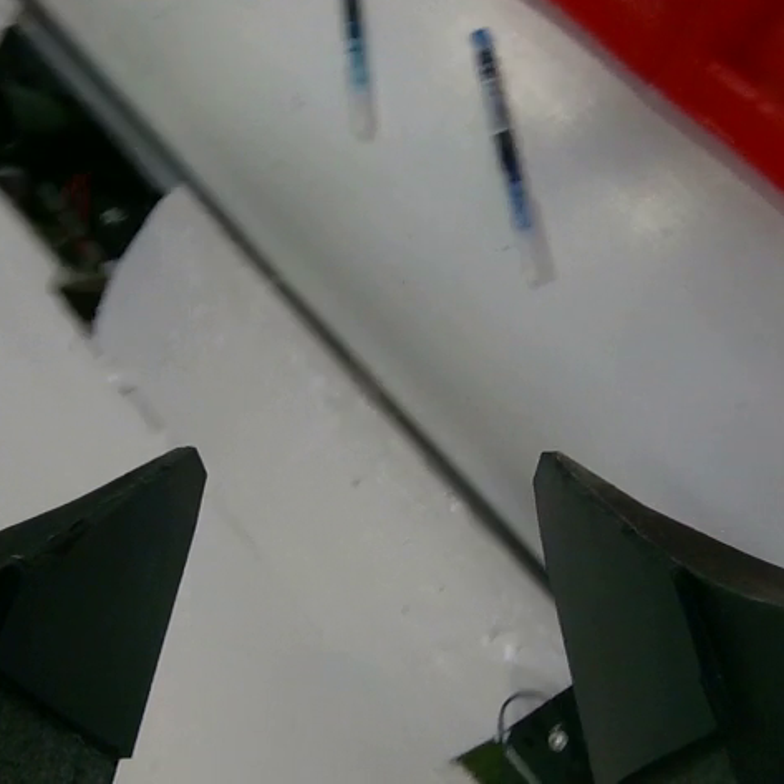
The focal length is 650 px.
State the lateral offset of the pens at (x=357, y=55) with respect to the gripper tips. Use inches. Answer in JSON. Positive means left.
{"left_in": 0.6}
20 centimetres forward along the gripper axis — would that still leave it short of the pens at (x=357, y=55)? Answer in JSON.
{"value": true}
